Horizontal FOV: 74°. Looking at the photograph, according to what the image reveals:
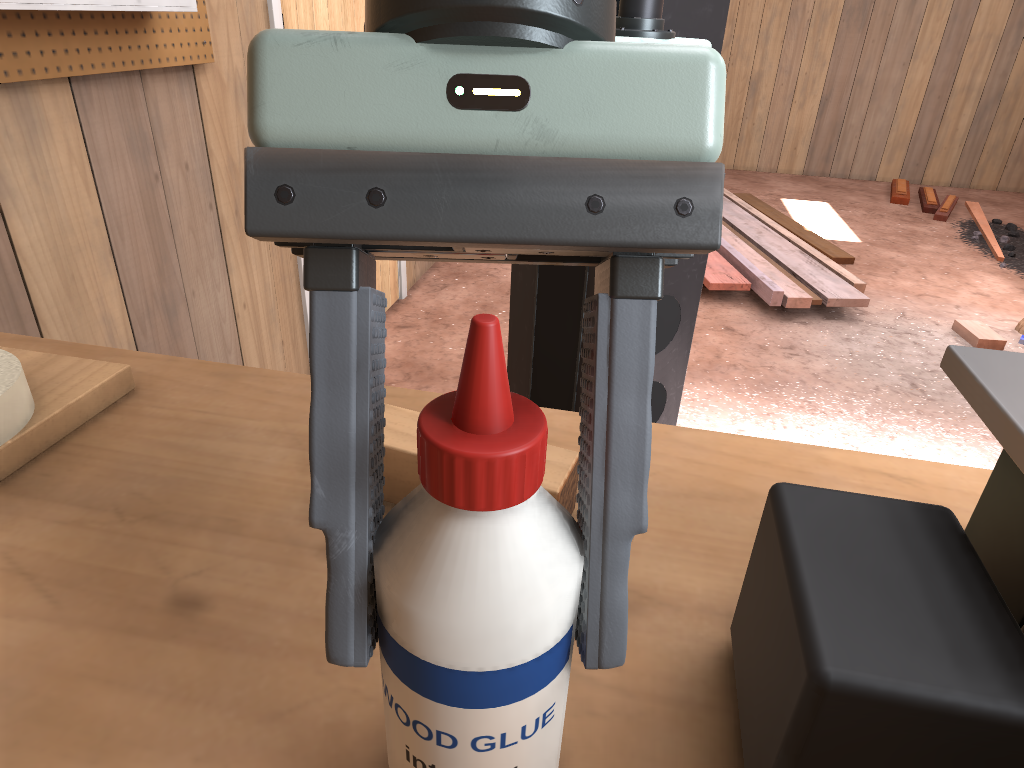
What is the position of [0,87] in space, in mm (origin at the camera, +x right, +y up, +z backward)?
(-783, 454, -1036)

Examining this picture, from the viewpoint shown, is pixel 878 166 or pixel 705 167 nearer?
pixel 705 167

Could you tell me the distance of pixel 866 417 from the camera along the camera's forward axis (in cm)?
223.3

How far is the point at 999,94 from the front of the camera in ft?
17.108

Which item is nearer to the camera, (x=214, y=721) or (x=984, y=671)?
(x=984, y=671)

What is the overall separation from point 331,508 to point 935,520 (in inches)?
7.93

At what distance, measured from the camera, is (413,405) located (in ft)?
1.475

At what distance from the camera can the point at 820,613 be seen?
0.635 feet

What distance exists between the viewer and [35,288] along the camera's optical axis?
3.752ft

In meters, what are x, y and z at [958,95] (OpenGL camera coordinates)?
(3.475, 2.246, -5.270)

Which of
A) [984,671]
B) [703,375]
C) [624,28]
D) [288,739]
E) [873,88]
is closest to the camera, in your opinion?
[984,671]

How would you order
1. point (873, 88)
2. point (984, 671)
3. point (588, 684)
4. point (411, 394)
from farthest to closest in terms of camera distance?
1. point (873, 88)
2. point (411, 394)
3. point (588, 684)
4. point (984, 671)

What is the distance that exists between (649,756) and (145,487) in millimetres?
285

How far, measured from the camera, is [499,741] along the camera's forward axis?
179mm

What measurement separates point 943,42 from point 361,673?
648.6cm

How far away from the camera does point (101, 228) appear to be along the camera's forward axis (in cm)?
126.7

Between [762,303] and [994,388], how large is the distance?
120.48 inches

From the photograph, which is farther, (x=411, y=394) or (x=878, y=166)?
(x=878, y=166)

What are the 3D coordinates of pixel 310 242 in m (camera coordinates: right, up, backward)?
(-0.049, 0.034, -0.164)

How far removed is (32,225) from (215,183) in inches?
20.36

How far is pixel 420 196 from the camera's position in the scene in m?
0.155

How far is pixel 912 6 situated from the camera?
506.9 centimetres

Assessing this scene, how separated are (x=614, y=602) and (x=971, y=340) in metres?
3.212
